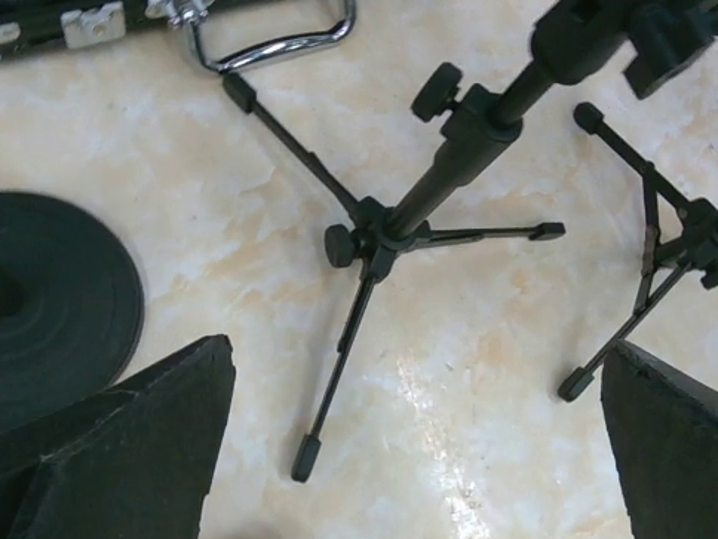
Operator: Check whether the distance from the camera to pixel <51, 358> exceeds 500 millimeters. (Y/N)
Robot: N.
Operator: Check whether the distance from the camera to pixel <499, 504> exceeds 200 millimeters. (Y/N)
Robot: Y.
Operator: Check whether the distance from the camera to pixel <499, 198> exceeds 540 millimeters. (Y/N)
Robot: N.
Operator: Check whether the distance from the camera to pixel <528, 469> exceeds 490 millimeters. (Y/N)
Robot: N.
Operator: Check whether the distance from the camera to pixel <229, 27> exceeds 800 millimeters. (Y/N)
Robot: N.
